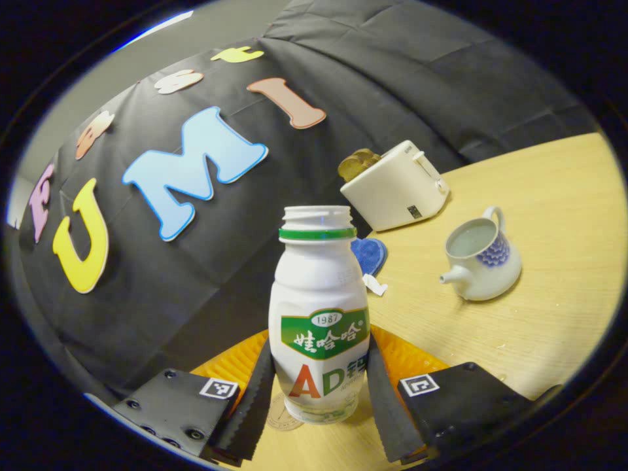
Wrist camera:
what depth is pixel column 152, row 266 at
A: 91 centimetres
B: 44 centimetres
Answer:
B
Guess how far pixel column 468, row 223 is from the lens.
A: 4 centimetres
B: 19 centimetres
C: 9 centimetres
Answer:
B
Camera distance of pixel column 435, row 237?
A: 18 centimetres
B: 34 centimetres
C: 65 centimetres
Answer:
B
